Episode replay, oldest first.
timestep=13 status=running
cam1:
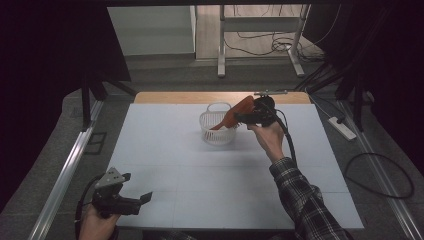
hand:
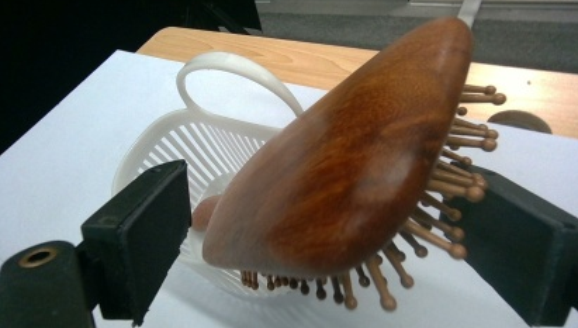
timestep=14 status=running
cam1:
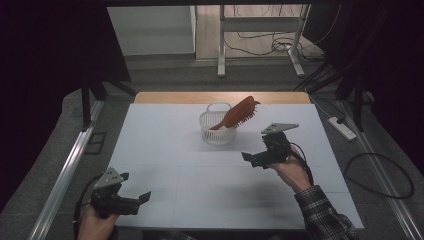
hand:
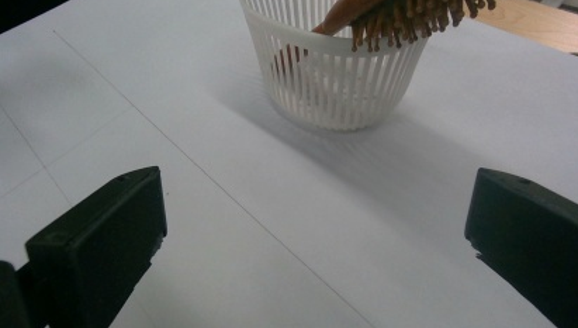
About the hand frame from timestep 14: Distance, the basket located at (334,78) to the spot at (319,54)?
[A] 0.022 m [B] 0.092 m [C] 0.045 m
A
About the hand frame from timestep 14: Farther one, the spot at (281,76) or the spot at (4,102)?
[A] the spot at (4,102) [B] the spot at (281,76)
A
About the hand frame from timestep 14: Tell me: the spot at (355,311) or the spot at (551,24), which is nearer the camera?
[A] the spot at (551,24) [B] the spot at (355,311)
B
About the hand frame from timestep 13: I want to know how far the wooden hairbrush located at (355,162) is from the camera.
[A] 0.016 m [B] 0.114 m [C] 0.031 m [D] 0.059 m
D
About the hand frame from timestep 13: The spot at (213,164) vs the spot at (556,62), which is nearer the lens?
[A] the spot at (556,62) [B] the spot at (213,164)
B
